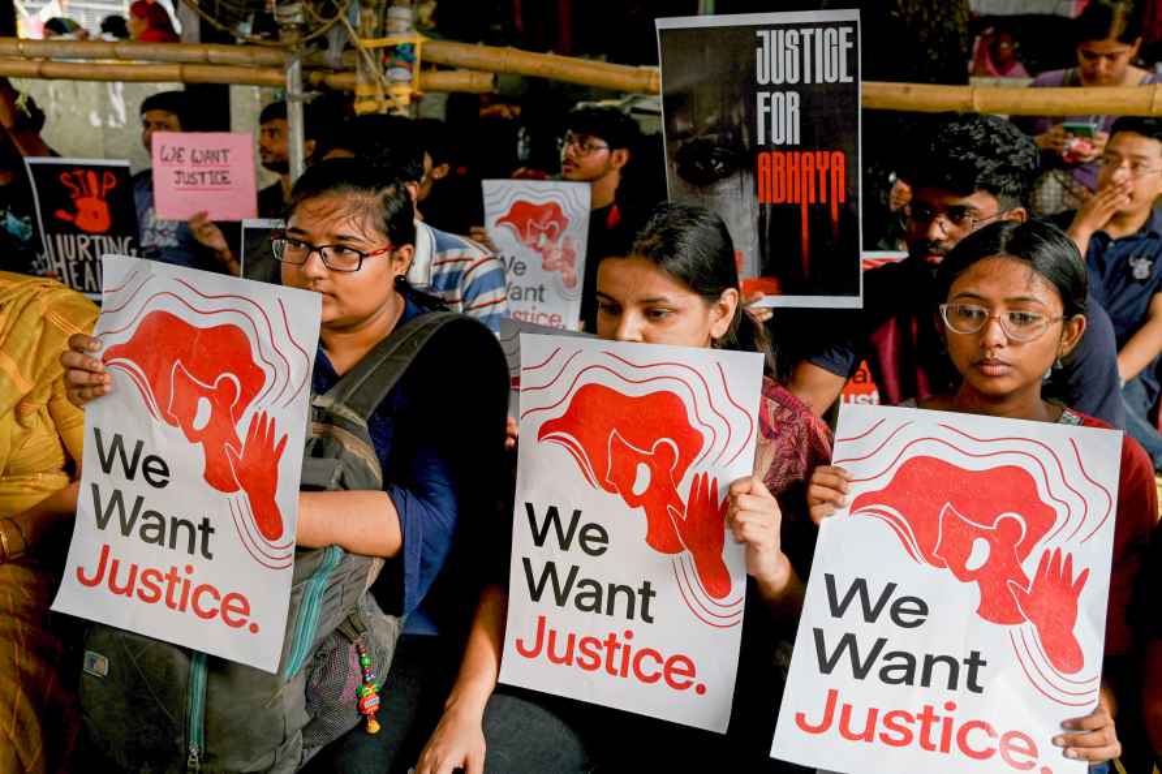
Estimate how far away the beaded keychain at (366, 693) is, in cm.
168.5
